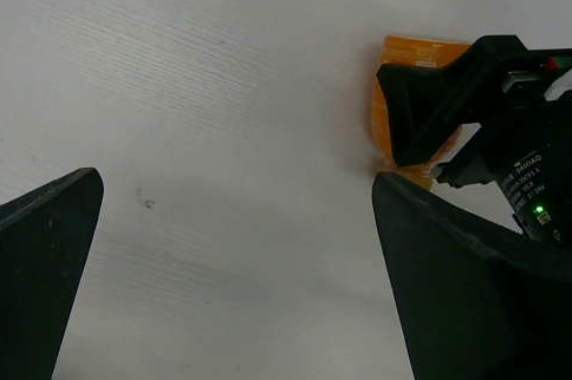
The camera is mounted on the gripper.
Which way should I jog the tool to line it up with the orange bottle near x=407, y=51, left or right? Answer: right
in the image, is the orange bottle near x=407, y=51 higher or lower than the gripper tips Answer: higher
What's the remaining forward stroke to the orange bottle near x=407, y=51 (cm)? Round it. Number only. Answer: 15
